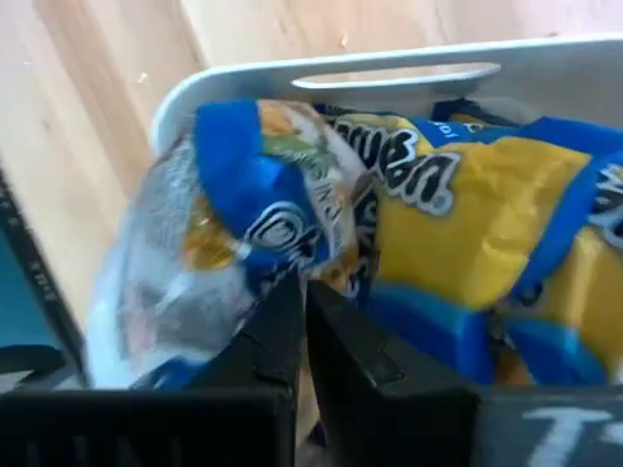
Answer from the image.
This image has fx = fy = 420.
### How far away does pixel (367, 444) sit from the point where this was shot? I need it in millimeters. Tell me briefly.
Looks like 62 mm.

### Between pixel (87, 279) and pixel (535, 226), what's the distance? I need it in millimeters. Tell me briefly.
roughly 236 mm

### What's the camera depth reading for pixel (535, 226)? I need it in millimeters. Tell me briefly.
Roughly 87 mm from the viewpoint.

